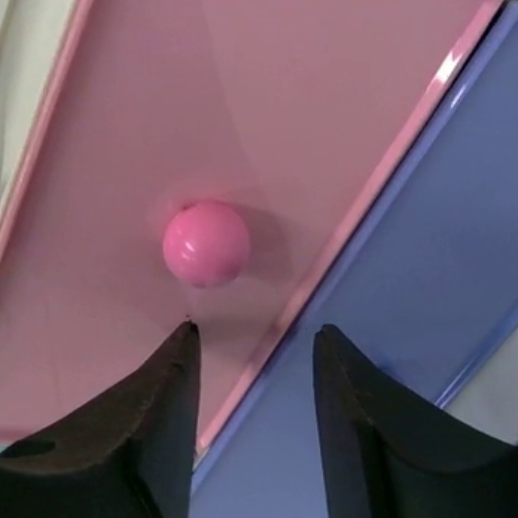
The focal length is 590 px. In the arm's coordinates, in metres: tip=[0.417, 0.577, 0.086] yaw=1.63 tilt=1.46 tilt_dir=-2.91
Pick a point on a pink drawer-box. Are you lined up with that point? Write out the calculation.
Pink drawer-box: pixel (268, 39)
Going straight down, the gripper lands at: (485, 390)
Error right in the picture ~ 0.053 m (measured in the arm's xy plane; from this camera angle, the point appears left of the landing spot)
Error up in the picture ~ 0.036 m
Picture right, in the arm's axes = (cos(yaw), sin(yaw)) = (cos(1.63), sin(1.63)) = (-0.059, 0.998)
Picture up, in the arm's axes = (-sin(yaw), cos(yaw)) = (-0.998, -0.059)
Move = error right * picture right + error up * picture up = 0.053 * (-0.059, 0.998) + 0.036 * (-0.998, -0.059) = (-0.039, 0.051) m
Goal = tip + move = (0.417, 0.577) + (-0.039, 0.051) = (0.378, 0.628) m
Distance to move = sqrt((-0.039)**2 + 0.051**2) = 0.064 m
Lined up (within 0.02 m)? 0.064 >= 0.02, so no
